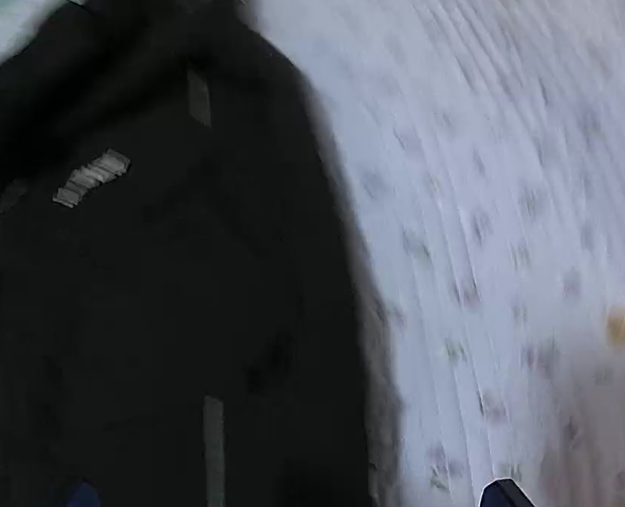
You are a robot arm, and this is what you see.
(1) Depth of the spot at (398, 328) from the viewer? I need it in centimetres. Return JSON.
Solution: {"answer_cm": 21.8}
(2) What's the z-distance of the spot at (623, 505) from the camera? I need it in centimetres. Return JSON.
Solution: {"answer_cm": 14.4}
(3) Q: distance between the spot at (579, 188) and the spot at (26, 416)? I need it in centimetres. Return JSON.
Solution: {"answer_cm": 38.4}
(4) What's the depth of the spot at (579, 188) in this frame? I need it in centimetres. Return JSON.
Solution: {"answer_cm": 20.7}
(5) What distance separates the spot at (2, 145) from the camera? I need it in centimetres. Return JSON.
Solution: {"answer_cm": 38.5}
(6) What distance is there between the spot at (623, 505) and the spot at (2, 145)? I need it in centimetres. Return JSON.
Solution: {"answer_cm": 54.5}
